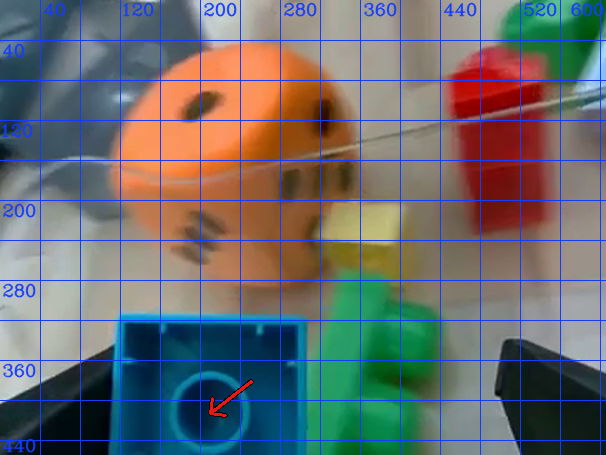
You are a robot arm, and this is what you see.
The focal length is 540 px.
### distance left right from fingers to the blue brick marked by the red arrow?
Left: 2.1 centimeters

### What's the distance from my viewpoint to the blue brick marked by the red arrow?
9.3 centimeters

